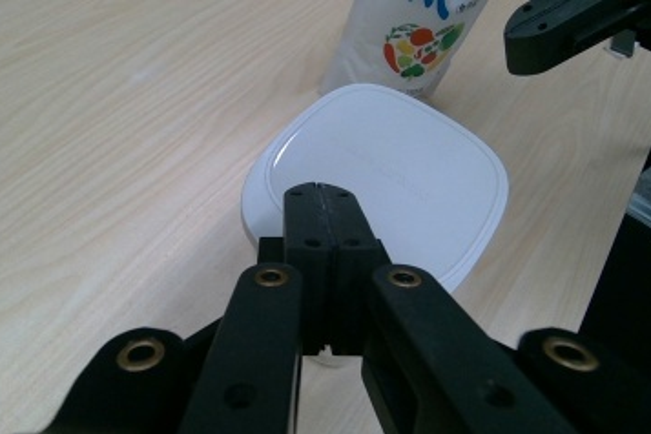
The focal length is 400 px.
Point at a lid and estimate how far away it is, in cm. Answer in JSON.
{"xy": [369, 143], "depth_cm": 12.6}
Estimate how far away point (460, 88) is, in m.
0.333
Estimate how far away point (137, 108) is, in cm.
28.4
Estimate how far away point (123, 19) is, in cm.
33.2
